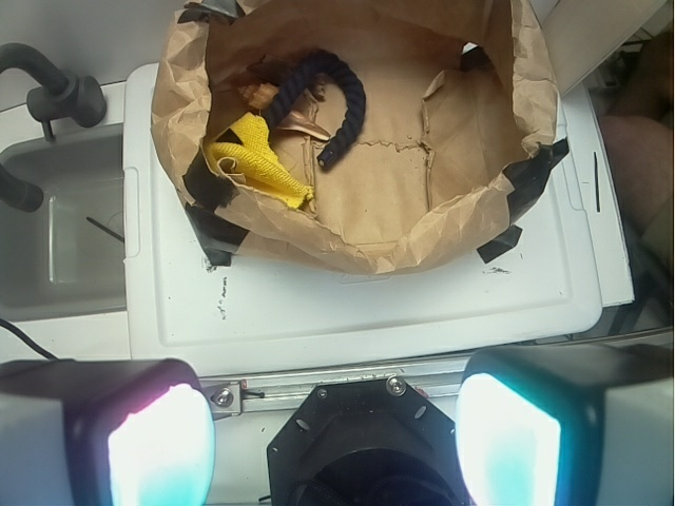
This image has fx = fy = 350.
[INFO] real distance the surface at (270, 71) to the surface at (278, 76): 0.8 centimetres
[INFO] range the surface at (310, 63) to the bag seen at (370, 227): 14.8 centimetres
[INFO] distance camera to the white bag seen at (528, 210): not in frame
